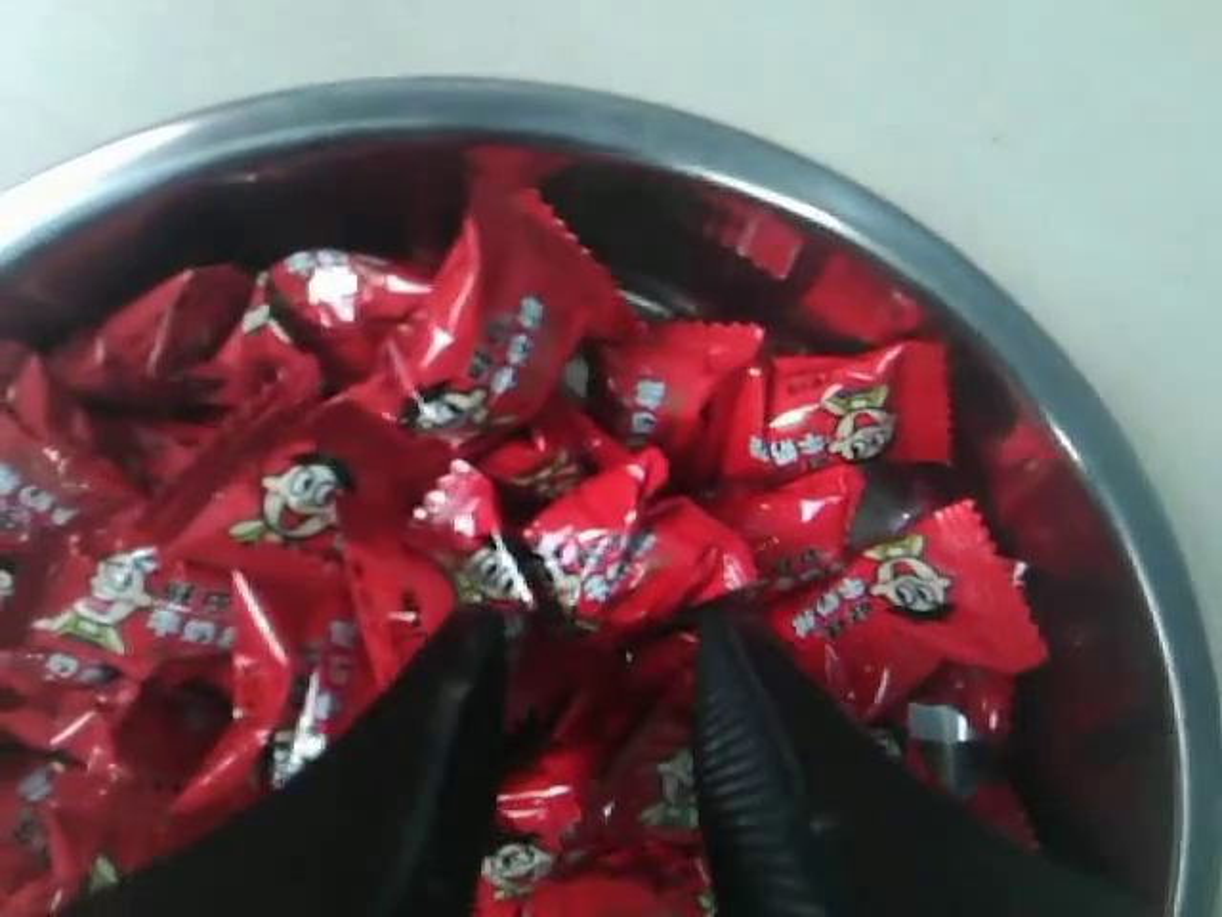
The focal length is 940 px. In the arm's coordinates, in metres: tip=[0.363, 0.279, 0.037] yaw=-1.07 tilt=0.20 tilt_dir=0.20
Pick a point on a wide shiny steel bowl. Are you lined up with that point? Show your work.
Wide shiny steel bowl: pixel (256, 180)
Spot straight below the gripper: (594, 617)
Gap right in the picture ≈ -0.047 m
Gap up in the picture ≈ 0.061 m
Picture right, in the arm's axes = (cos(yaw), sin(yaw)) = (cos(-1.07), sin(-1.07)) = (0.480, -0.877)
Picture up, in the arm's axes = (-sin(yaw), cos(yaw)) = (0.877, 0.480)
Move = gap right × picture right + gap up × picture up = -0.047 × (0.480, -0.877) + 0.061 × (0.877, 0.480) = (0.031, 0.070) m
Goal = tip + move = (0.363, 0.279) + (0.031, 0.070) = (0.394, 0.349) m
Length of the move = √(0.031² + 0.070²) = 0.077 m
Lined up (within 0.02 m)? 0.077 ≥ 0.02, so no
